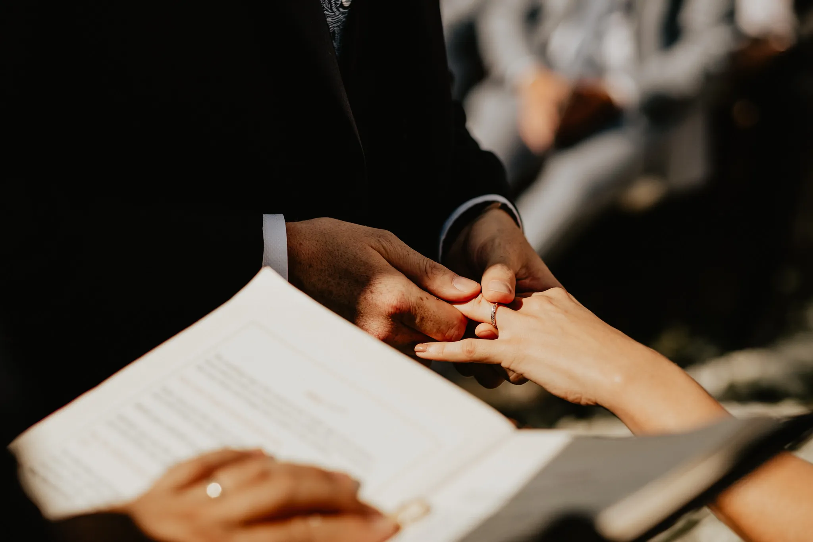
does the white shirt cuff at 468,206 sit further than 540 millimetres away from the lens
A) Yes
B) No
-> A)
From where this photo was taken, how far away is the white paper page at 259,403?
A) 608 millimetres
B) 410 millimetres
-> B)
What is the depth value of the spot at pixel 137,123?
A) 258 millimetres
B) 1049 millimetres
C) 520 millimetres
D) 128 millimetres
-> C)
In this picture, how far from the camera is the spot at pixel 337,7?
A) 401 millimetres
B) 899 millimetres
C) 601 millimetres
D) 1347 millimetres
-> C)
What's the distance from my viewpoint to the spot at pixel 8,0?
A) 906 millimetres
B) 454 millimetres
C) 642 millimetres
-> B)
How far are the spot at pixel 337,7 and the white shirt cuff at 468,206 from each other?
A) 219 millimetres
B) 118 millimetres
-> A)
